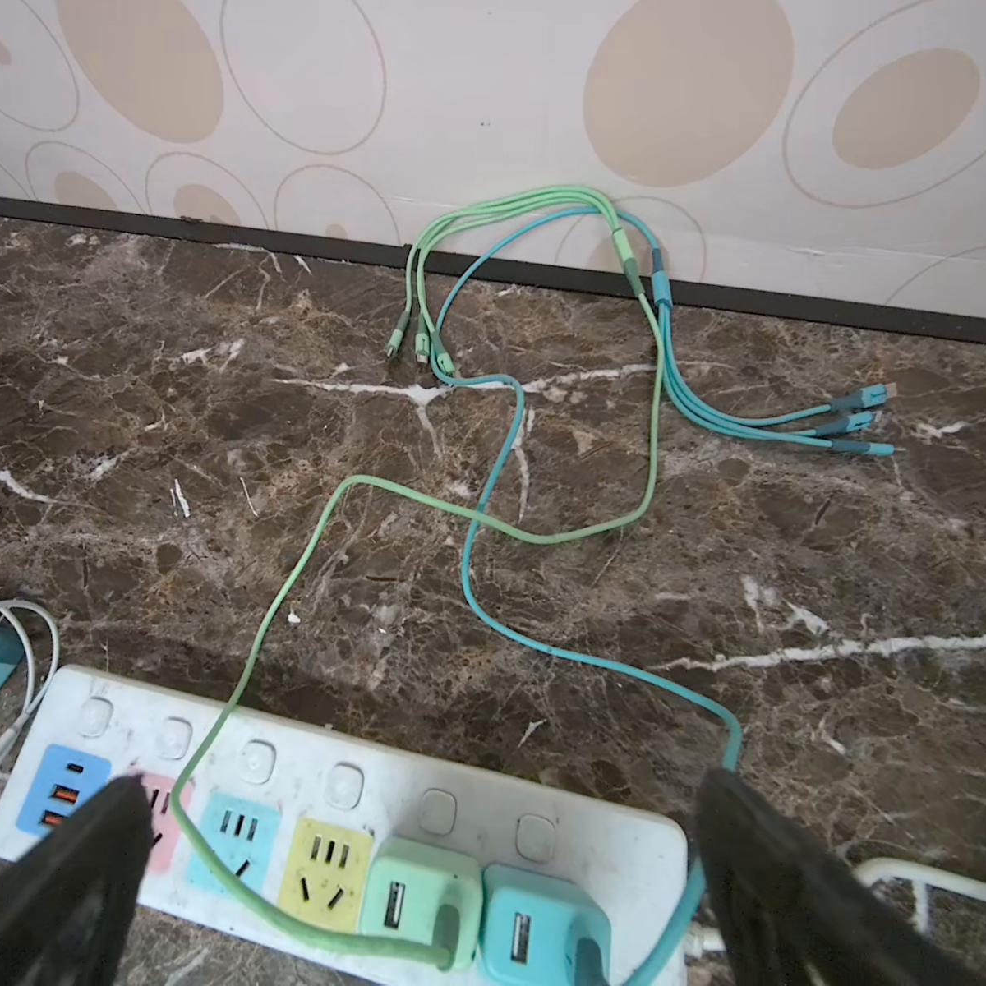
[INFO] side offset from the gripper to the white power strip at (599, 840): right 7.4 centimetres
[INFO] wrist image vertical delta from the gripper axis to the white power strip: down 13.6 centimetres
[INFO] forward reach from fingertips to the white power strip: 7.9 centimetres
